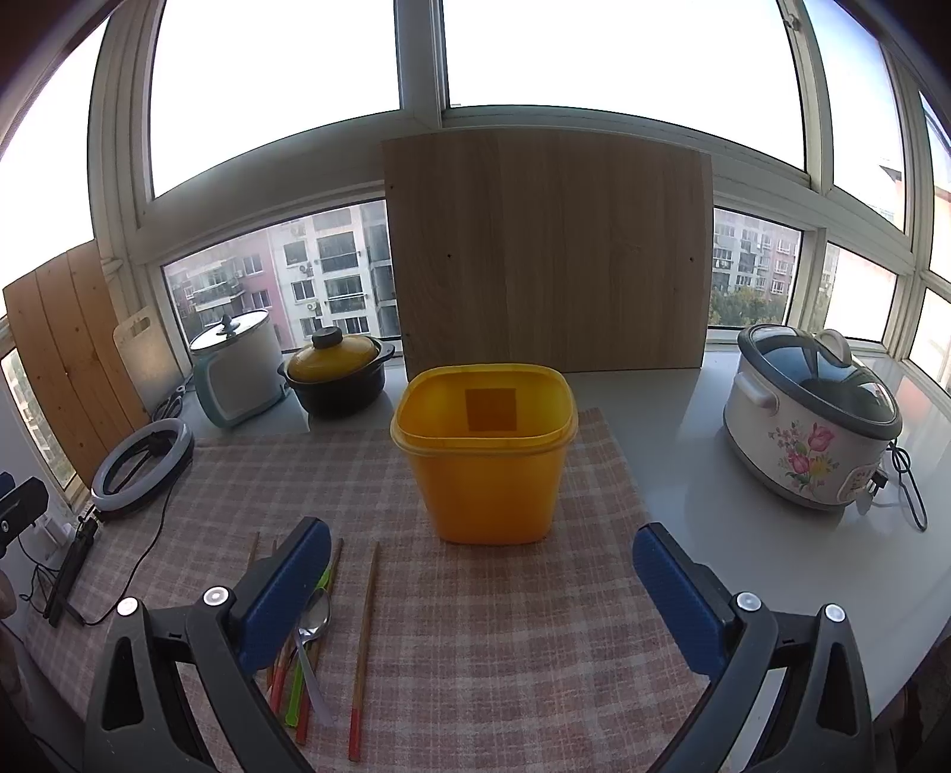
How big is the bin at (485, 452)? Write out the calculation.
Actual size ≈ 17.2 cm
Opposite edges: (484, 364), (484, 544)
Apparent size = 544 - 364 = 180 px
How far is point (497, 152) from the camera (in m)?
0.44
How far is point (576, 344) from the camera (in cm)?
59.2
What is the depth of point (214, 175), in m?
0.44
